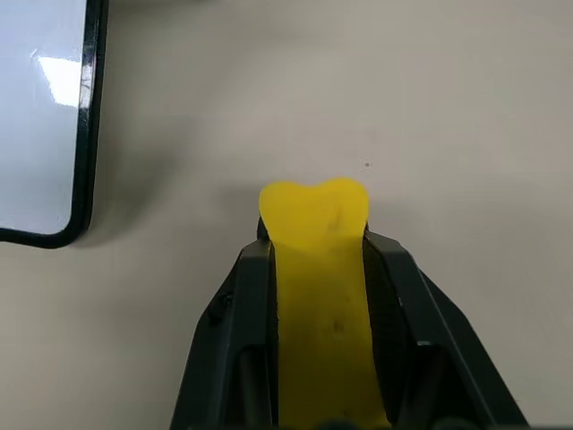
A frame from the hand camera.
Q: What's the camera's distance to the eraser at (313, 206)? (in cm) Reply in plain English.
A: The eraser at (313, 206) has a depth from the camera of 9.9 centimeters.
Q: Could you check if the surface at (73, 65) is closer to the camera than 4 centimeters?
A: no
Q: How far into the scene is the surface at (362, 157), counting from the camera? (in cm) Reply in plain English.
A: Seen from the camera, the surface at (362, 157) lies at a depth of 13.4 centimeters.
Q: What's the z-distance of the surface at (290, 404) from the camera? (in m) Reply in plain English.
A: The depth of the surface at (290, 404) is 0.077 meters.
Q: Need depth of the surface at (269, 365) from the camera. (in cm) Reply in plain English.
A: The surface at (269, 365) is at a depth of 6.3 centimeters.
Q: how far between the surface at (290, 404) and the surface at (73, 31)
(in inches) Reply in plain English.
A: The estimated distance from the surface at (73, 31) to the surface at (290, 404) is 4.3 inches.
